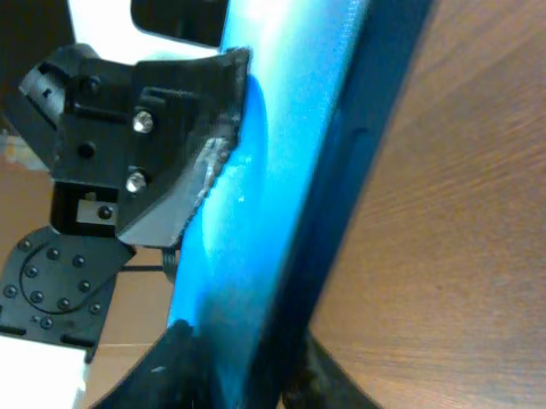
How far away from the viewer does the surface at column 5, row 300 sit?
a: 86.5 cm
b: 39.6 cm
c: 18.1 cm
d: 189.2 cm
Answer: c
What's farther from the viewpoint: the surface at column 126, row 206 or the surface at column 39, row 96?
a: the surface at column 39, row 96
b: the surface at column 126, row 206
Answer: a
Report the depth value at the surface at column 223, row 133.
a: 5.3 cm
b: 12.8 cm
c: 8.3 cm
d: 3.4 cm
Answer: c
Please report how much more distance separates the camera from the surface at column 435, row 255 than from the surface at column 297, row 375.
a: 15.6 cm
b: 7.8 cm
c: 62.9 cm
d: 31.4 cm
Answer: d
Distance from the surface at column 369, row 323 to the surface at column 39, row 96?
a: 22.8 cm
b: 42.8 cm
Answer: b
